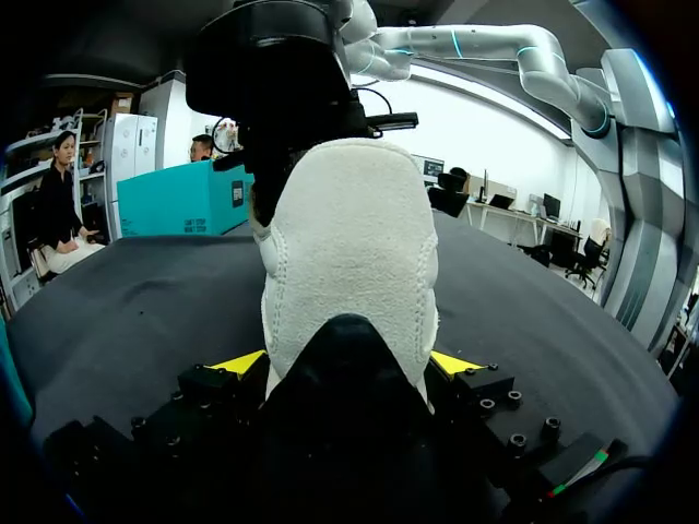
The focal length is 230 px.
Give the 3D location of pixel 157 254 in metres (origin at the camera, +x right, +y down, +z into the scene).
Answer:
(-0.299, -0.020, 0.273)

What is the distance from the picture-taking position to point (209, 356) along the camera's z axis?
0.414ft

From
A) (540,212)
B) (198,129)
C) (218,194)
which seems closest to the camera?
(218,194)

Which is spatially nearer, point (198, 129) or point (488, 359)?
point (488, 359)

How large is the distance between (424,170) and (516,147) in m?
1.87

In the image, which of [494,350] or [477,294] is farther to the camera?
[477,294]

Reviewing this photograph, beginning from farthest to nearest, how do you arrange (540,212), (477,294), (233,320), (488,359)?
(540,212) > (477,294) > (233,320) > (488,359)

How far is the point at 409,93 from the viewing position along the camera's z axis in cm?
248.1

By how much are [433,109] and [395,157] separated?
3540mm

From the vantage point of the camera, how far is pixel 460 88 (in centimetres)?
227.9

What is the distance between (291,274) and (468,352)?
0.469 ft

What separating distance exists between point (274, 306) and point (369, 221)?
1.71 inches

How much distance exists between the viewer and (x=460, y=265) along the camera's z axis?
313 millimetres

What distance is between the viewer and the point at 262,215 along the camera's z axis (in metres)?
0.15

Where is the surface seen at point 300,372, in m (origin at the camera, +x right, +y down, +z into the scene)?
(-0.015, 0.033, 0.066)

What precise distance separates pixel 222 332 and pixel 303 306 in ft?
0.38

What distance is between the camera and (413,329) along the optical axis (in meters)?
0.07

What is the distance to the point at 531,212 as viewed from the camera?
9.671 feet

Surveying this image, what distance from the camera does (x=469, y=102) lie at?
96.64 inches

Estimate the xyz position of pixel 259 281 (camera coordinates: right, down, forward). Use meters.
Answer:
(-0.094, 0.015, 0.233)

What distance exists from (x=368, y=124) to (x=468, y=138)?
3.65m

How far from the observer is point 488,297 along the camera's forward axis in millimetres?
227
